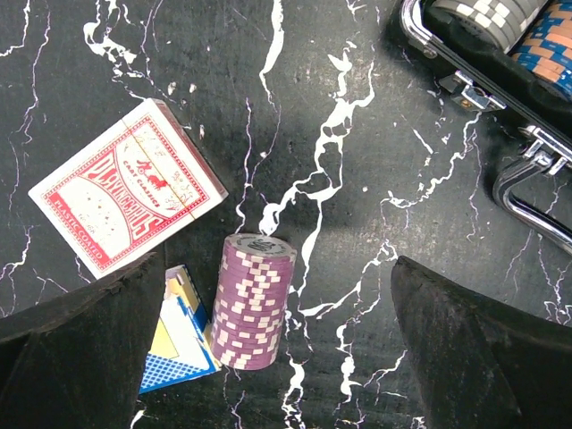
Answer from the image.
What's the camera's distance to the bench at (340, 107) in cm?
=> 21 centimeters or so.
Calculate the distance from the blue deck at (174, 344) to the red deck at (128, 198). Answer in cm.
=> Straight line: 9 centimeters.
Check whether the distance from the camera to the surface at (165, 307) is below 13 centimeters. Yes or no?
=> no
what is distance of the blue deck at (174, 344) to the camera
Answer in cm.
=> About 23 centimeters.
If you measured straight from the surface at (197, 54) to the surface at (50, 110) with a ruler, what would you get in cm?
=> 9 centimeters
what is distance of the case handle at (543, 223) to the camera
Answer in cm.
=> It's 21 centimeters away.
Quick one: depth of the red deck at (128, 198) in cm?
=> 21 centimeters.
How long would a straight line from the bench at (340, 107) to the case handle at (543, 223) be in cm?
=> It comes to 13 centimeters.
